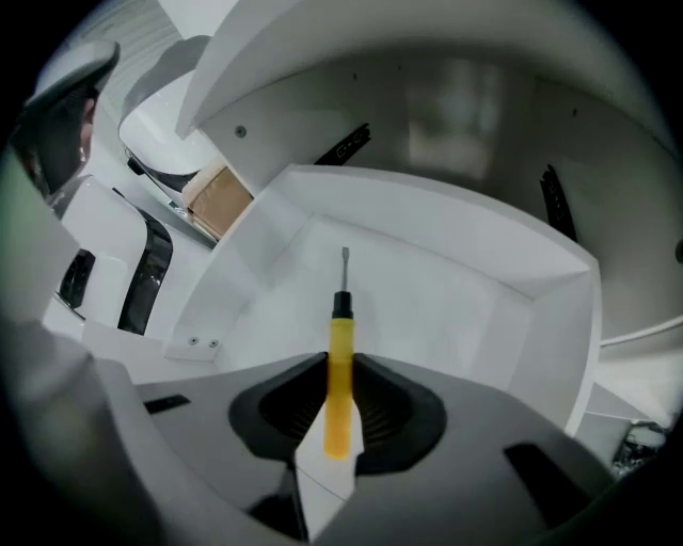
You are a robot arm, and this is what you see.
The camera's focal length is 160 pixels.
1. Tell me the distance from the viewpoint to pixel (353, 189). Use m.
0.148 m
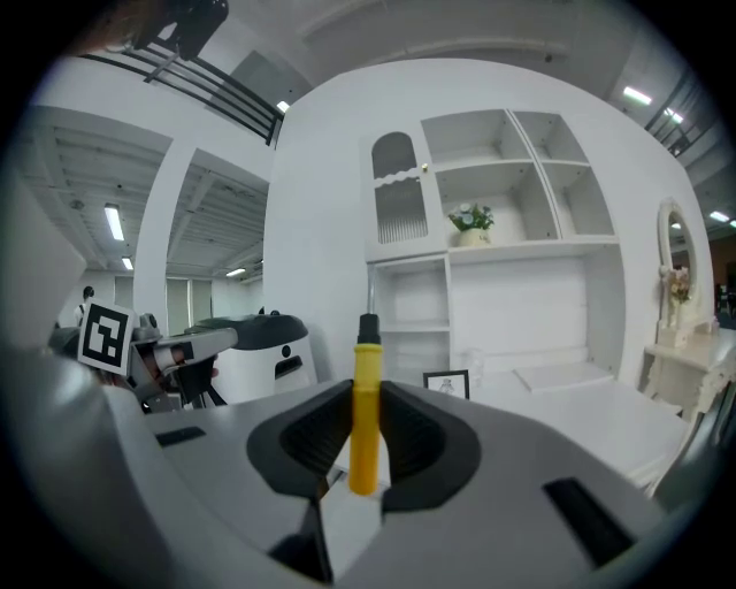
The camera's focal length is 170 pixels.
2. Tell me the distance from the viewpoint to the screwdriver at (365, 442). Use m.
0.093 m
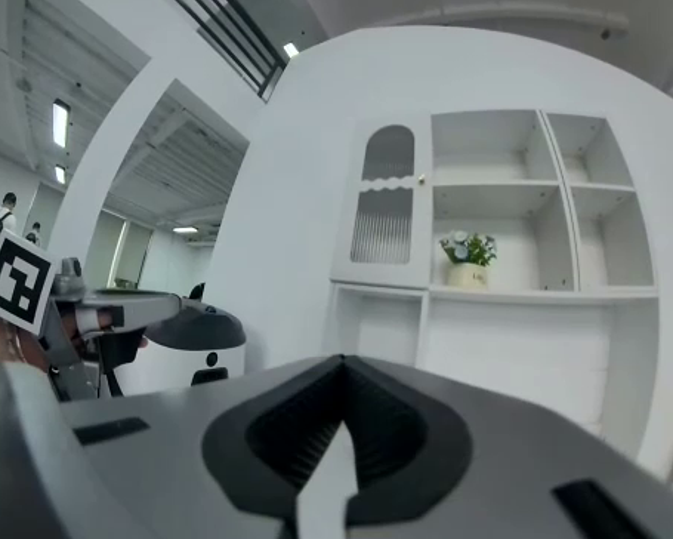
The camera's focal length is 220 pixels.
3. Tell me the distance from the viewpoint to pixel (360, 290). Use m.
0.674 m
